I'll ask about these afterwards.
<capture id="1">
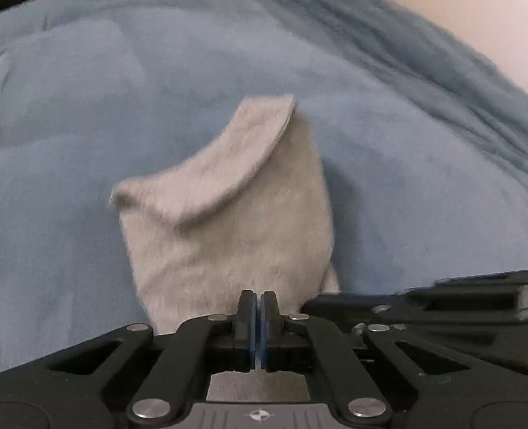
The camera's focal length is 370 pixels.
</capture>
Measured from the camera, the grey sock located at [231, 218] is 0.190 m away.
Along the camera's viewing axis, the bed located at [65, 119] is 0.261 m out.
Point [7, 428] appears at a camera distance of 0.044 m.
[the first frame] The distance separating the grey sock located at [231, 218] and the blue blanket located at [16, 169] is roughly 0.166 m.
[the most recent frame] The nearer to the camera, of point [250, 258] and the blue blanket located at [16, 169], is point [250, 258].
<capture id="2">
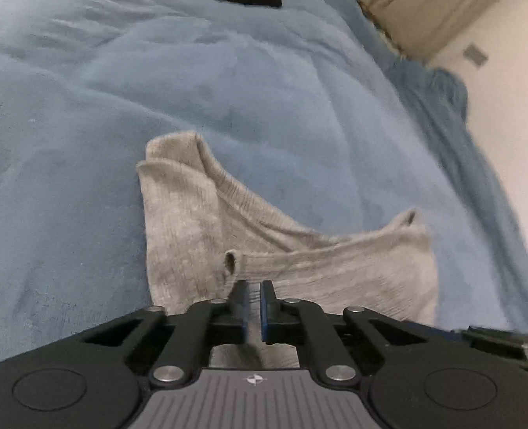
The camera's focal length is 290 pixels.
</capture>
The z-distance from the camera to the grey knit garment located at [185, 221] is 0.167 m.
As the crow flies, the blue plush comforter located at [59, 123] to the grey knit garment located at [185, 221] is 0.133 m.
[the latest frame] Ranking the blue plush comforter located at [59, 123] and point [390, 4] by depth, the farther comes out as point [390, 4].
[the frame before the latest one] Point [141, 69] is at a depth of 0.331 m.
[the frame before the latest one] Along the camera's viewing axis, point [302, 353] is 0.098 m out.
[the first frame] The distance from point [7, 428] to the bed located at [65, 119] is 0.272 m.
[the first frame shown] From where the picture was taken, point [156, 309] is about 0.161 m away.
